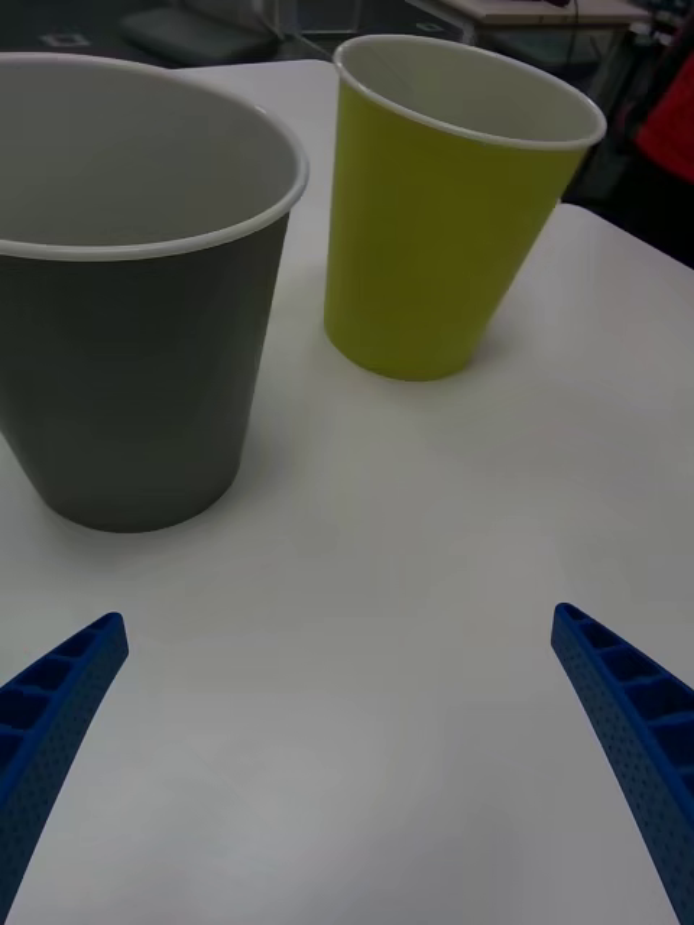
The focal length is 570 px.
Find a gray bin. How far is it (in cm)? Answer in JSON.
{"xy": [130, 333], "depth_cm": 25.0}
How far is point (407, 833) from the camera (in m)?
0.31
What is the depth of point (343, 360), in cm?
54.7
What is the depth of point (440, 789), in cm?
32.5
